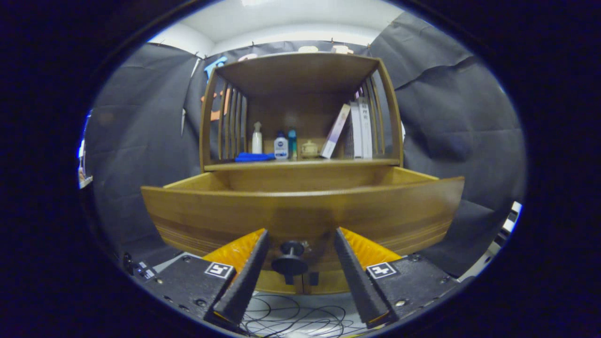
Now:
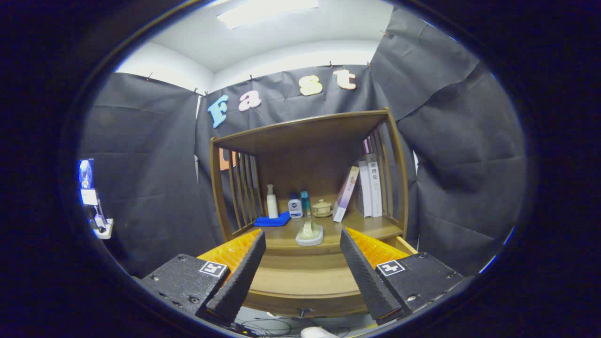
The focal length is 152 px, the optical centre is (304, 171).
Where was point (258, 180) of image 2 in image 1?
[246, 123]
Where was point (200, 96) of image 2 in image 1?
[199, 58]
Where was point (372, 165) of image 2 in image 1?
[363, 107]
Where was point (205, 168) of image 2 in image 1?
[192, 121]
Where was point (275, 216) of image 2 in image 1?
[259, 152]
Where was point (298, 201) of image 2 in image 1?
[285, 140]
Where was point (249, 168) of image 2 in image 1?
[239, 109]
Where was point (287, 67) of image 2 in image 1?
[289, 39]
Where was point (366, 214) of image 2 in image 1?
[356, 154]
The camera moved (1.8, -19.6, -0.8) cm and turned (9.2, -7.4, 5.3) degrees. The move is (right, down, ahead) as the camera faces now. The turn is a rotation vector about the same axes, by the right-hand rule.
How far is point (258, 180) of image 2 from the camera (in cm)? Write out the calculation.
Same point in image 1: (246, 123)
Lens distortion: too large to triangulate
Depth ≈ 74.0 cm
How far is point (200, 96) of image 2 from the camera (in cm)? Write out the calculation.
Same point in image 1: (199, 58)
Lens distortion: too large to triangulate
Depth ≈ 119.7 cm
